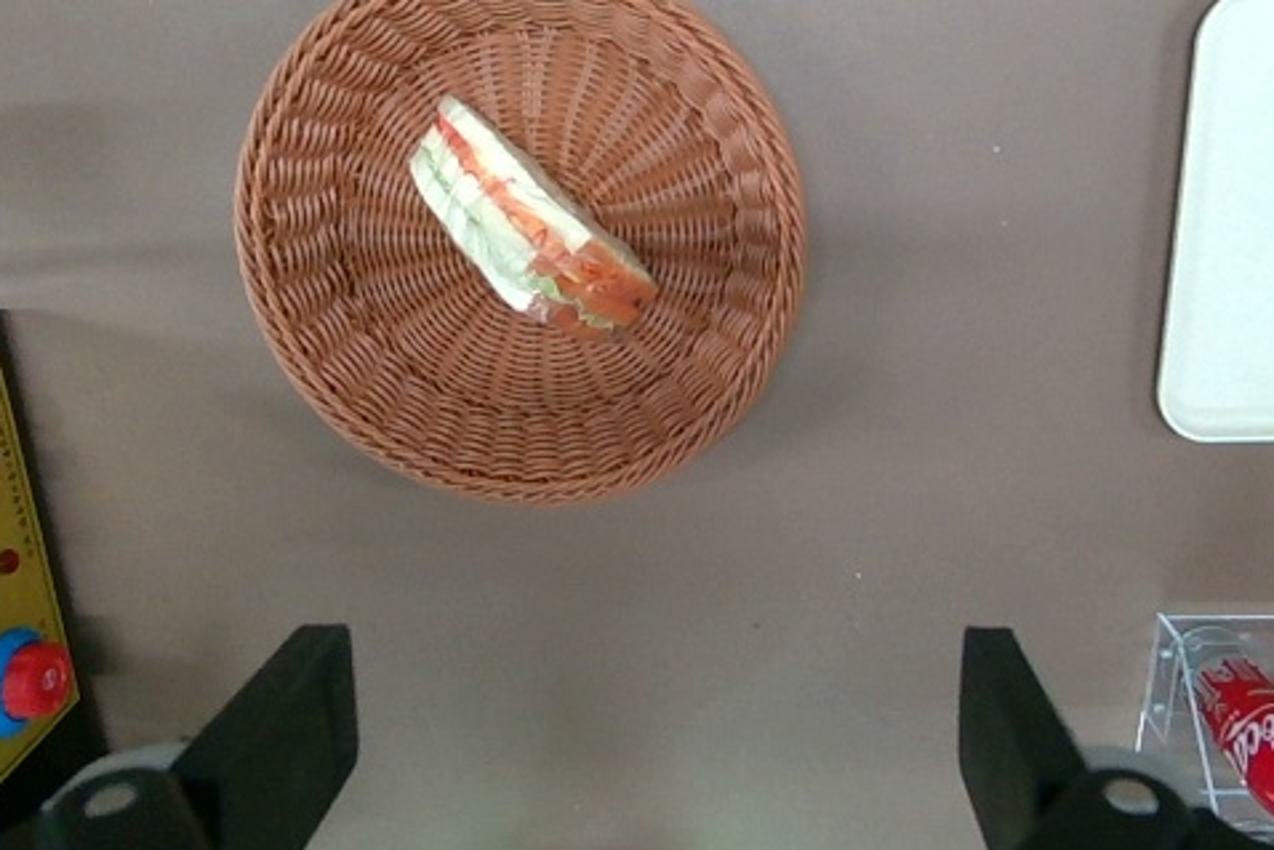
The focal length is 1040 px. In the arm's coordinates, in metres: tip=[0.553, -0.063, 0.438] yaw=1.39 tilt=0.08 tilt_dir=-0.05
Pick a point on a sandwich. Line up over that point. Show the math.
Sandwich: pixel (529, 217)
Where the gripper would land: (708, 225)
Offset right in the image ≈ -0.082 m
Offset up in the image ≈ 0.020 m
Image right, in the arm's axes = (cos(yaw), sin(yaw)) = (cos(1.39), sin(1.39)) = (0.180, 0.984)
Image up, in the arm's axes = (-sin(yaw), cos(yaw)) = (-0.984, 0.180)
Move = offset right × image right + offset up × image up = -0.082 × (0.180, 0.984) + 0.020 × (-0.984, 0.180) = (-0.034, -0.077) m
Goal = tip + move = (0.553, -0.063) + (-0.034, -0.077) = (0.519, -0.140) m
Length of the move = √((-0.034)² + (-0.077)²) = 0.084 m
Already lined up (within 0.02 m)? 0.084 ≥ 0.02, so no
